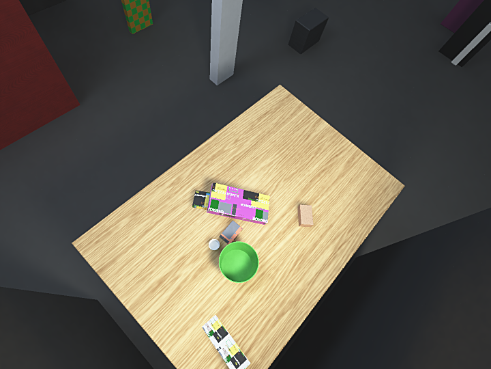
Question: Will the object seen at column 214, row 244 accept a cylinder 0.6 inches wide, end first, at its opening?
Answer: Yes.

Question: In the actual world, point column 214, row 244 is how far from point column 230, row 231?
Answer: About 2.4 inches.

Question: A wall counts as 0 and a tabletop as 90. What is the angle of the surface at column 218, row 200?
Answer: About 81°.

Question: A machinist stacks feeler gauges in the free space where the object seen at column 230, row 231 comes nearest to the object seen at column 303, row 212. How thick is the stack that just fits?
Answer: About 7.1 inches.

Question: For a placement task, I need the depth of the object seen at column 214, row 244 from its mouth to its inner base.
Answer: About 0.5 inches.

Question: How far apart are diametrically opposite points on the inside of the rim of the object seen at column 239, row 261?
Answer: About 4.1 inches.

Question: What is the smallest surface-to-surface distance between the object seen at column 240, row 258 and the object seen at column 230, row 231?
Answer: About 0.5 inches.

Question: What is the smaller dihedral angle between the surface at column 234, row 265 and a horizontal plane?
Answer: About 0°.

